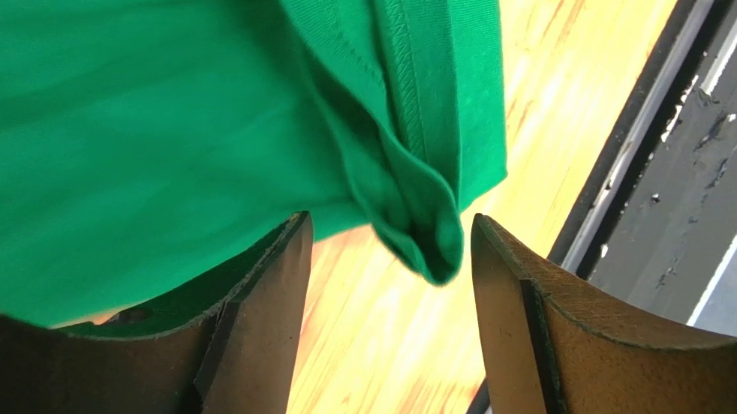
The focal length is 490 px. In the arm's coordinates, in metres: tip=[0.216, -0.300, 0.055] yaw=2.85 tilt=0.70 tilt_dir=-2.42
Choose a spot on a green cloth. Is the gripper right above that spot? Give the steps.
Green cloth: at (205, 60)
Spot straight below the gripper: (339, 181)
Offset right in the picture ≈ -0.047 m
Offset up in the picture ≈ 0.050 m
Picture right, in the arm's axes = (cos(yaw), sin(yaw)) = (cos(2.85), sin(2.85)) = (-0.958, 0.287)
Picture up, in the arm's axes = (-sin(yaw), cos(yaw)) = (-0.287, -0.958)
Move = offset right × picture right + offset up × picture up = -0.047 × (-0.958, 0.287) + 0.050 × (-0.287, -0.958) = (0.031, -0.061) m
Target = tip + move = (0.216, -0.300) + (0.031, -0.061) = (0.247, -0.361) m
Distance to move = √(0.031² + (-0.061)²) = 0.068 m
Lined up (within 0.02 m)? 0.068 ≥ 0.02, so no
